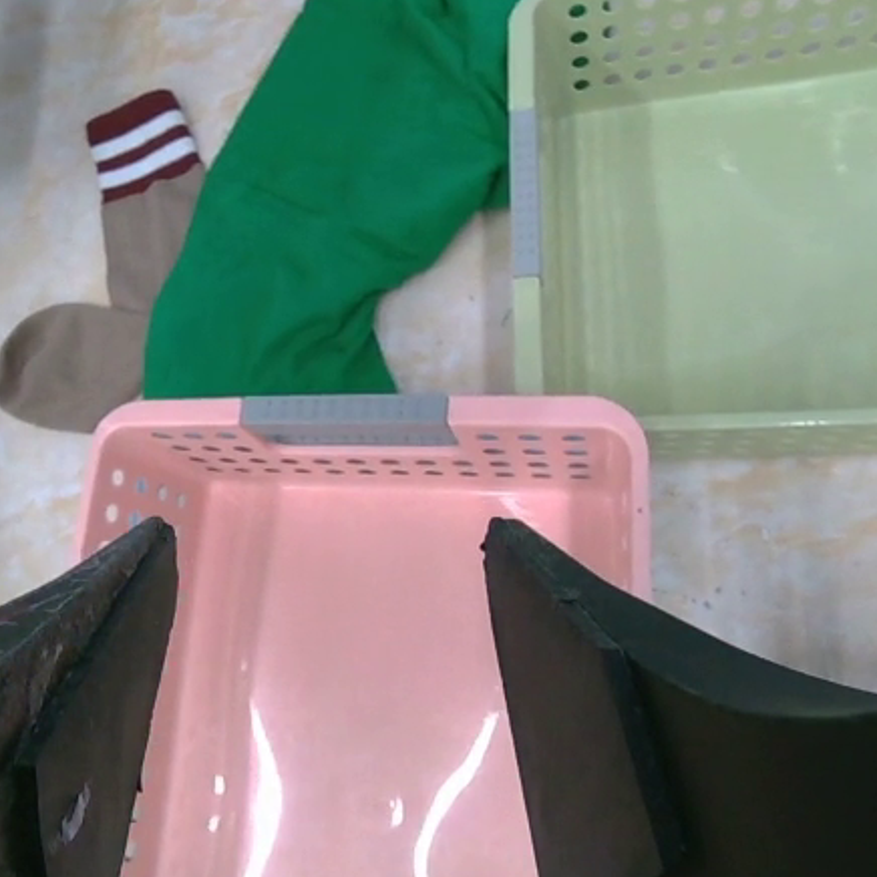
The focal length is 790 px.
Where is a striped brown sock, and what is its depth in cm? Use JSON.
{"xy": [69, 365], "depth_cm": 46.4}
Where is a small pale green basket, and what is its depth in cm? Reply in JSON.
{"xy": [753, 133], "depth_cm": 38.3}
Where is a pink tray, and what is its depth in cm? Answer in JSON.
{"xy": [328, 763], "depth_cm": 33.5}
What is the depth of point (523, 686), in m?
0.119
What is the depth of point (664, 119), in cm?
39.9
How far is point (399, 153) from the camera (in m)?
0.409
